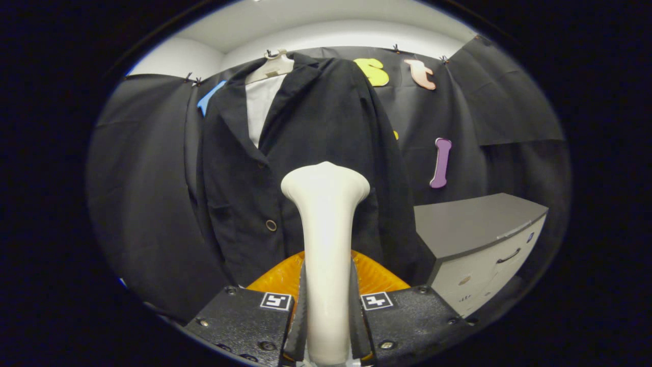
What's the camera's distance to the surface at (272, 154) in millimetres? about 267 mm
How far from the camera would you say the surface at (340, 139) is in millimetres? about 266 mm
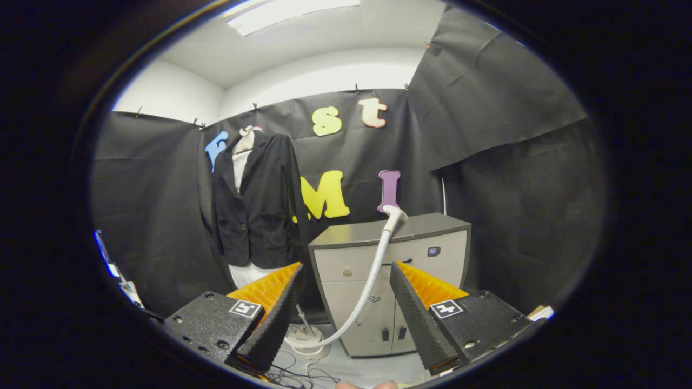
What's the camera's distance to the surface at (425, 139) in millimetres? about 948 mm
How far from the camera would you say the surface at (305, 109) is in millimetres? about 1056 mm
